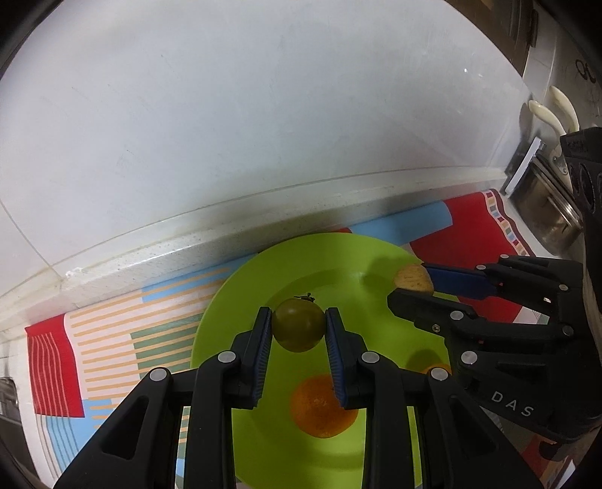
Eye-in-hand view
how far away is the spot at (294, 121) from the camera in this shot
0.128 m
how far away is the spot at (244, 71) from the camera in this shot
0.090 m
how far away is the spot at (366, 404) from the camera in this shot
0.064 m
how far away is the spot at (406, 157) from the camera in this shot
0.193 m
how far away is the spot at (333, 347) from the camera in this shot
0.090 m
